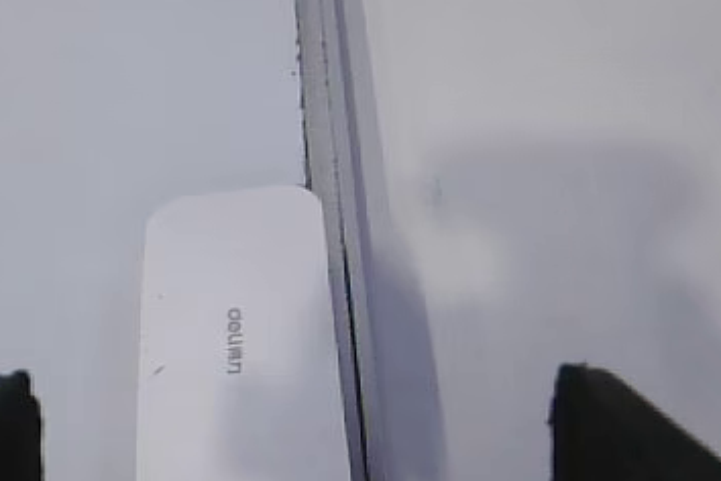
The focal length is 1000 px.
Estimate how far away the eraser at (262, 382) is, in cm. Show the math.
Actual size ≈ 6.1 cm
Opposite edges: (137, 395), (339, 375)
Size in the image = sqrt((339 - 137)^2 + (395 - 375)^2) = 203 px
Depth = focal length * actual size / size in the image = 1000 * 6.1 / 203 = 30.0 cm
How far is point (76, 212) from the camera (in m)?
0.38
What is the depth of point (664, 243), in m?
0.36
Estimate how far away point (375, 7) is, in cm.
44.4
